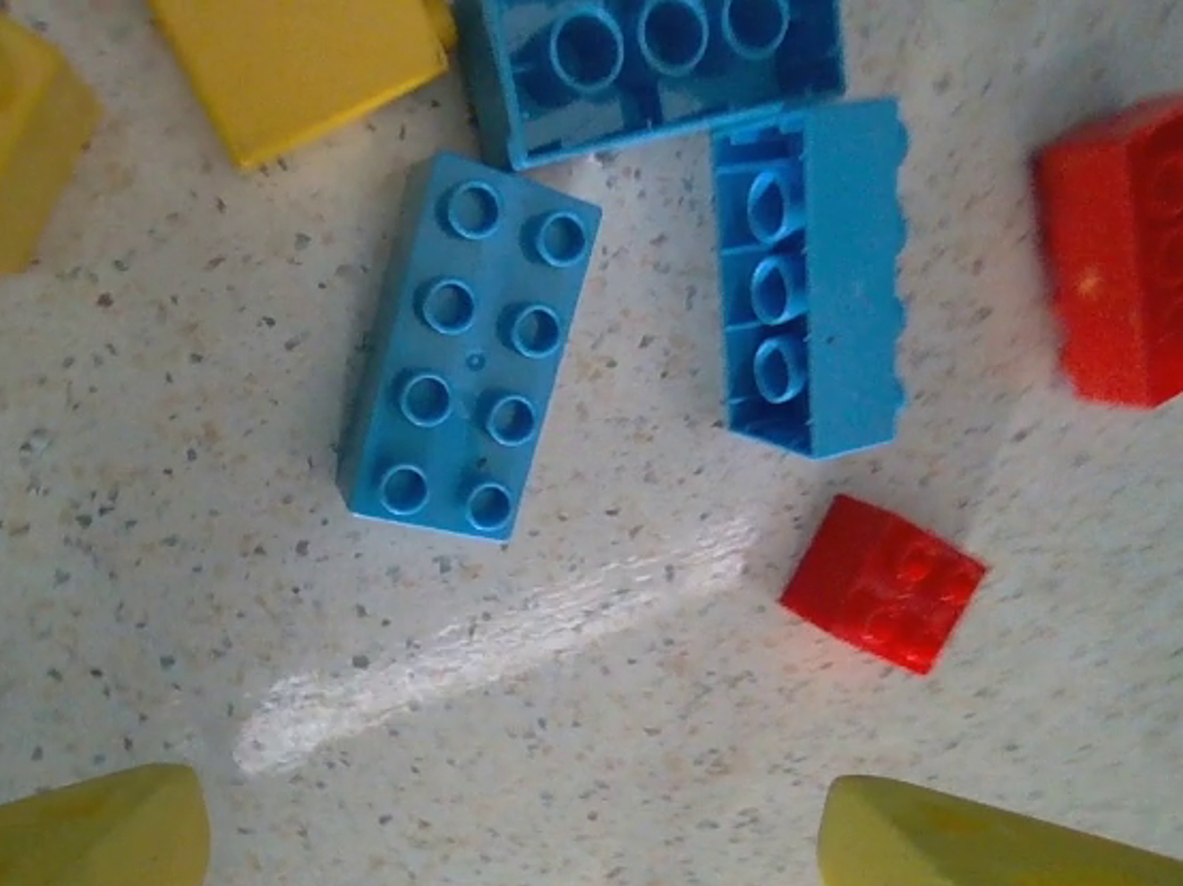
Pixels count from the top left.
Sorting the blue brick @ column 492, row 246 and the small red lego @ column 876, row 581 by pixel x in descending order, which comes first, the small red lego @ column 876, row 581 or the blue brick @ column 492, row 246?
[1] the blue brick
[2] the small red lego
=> 2
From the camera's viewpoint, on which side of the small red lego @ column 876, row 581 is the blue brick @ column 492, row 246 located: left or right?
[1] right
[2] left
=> 2
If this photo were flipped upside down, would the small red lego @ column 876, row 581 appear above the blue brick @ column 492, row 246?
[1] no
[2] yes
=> 2
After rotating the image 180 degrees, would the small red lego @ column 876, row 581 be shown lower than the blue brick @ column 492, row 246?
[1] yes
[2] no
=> 2
